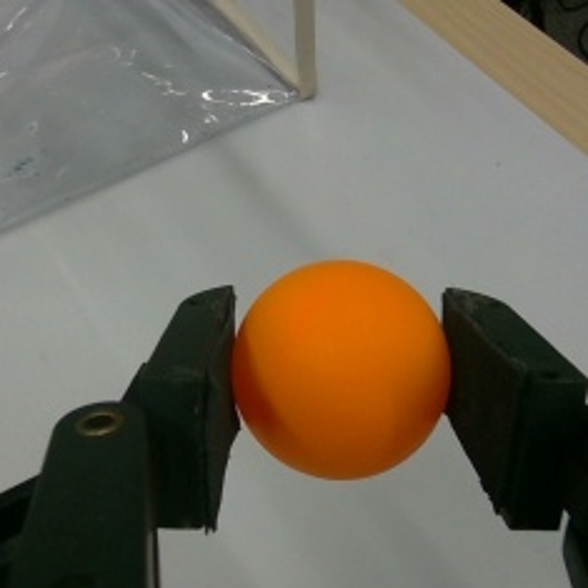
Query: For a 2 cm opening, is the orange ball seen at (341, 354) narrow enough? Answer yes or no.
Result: no
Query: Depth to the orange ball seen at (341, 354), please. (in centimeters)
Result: Roughly 8.0 cm.
